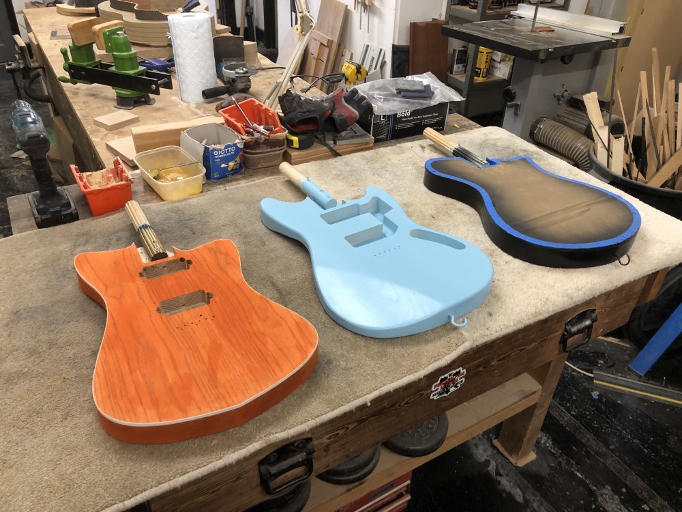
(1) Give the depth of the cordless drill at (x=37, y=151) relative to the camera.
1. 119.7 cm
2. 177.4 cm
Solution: 1. 119.7 cm
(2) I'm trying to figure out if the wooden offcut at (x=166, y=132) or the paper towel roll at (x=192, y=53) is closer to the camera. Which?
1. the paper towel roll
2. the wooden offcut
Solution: 2. the wooden offcut
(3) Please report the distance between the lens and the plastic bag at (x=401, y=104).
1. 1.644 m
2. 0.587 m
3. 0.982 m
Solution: 1. 1.644 m
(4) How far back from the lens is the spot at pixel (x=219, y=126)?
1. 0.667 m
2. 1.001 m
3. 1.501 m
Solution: 3. 1.501 m
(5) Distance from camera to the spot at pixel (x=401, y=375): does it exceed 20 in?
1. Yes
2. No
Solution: 1. Yes
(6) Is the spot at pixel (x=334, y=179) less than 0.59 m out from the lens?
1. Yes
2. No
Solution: 2. No
